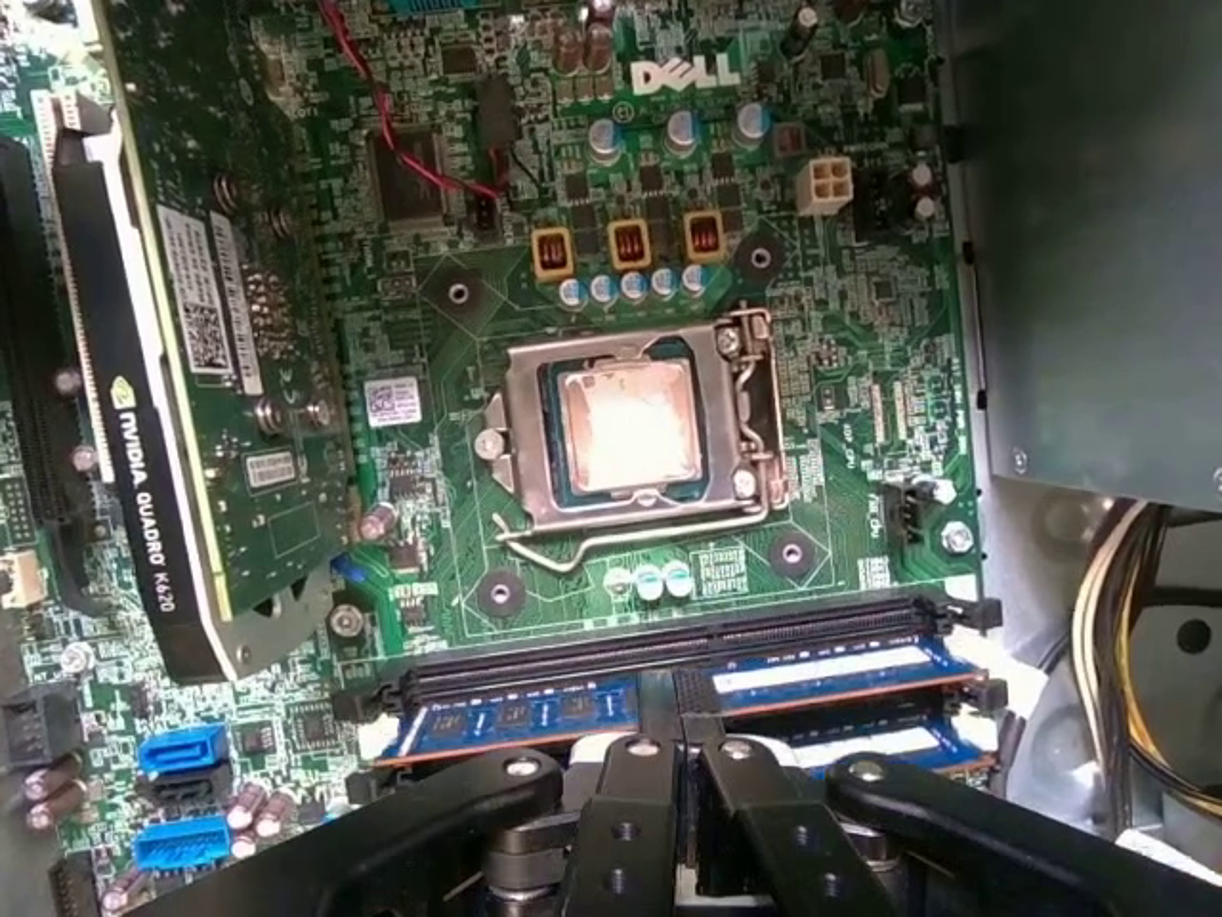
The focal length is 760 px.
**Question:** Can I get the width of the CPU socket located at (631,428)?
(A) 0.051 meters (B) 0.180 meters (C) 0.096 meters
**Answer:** (A) 0.051 meters

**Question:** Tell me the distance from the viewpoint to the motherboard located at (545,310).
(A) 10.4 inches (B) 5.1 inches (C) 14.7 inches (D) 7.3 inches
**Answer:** (D) 7.3 inches

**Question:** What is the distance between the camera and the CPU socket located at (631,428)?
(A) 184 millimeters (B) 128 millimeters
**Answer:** (A) 184 millimeters

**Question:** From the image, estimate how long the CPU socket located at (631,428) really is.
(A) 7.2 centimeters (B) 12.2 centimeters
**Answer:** (A) 7.2 centimeters

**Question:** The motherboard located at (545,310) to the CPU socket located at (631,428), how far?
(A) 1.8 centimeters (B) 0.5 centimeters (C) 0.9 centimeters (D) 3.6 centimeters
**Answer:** (D) 3.6 centimeters

